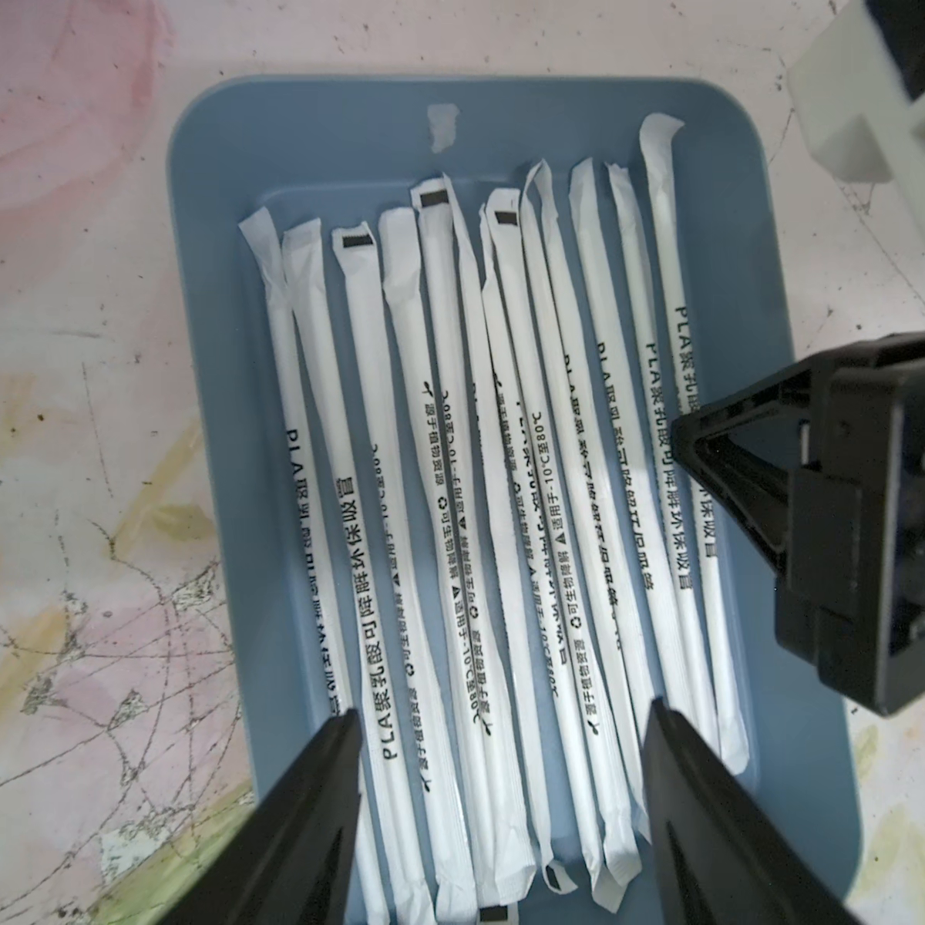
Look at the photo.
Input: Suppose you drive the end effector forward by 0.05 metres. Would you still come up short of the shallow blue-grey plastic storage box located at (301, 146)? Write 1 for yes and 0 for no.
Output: 1
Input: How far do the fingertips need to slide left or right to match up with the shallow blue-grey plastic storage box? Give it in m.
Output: 0.06 metres to the left
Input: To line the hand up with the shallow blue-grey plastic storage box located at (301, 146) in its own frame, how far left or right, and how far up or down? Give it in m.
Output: 0.06 metres to the left and 0.10 metres up
